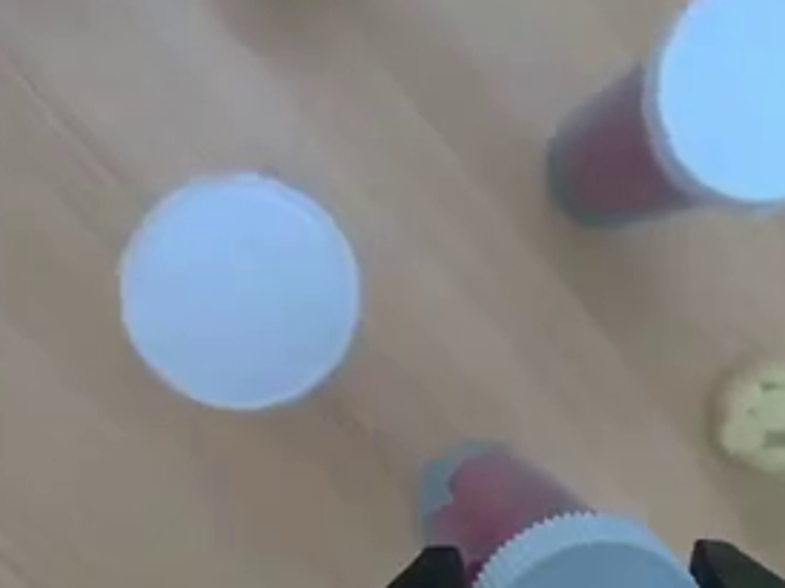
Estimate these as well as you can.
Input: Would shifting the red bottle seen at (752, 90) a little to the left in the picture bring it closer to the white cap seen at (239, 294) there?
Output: yes
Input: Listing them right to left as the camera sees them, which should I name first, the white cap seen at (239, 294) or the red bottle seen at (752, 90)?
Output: the red bottle
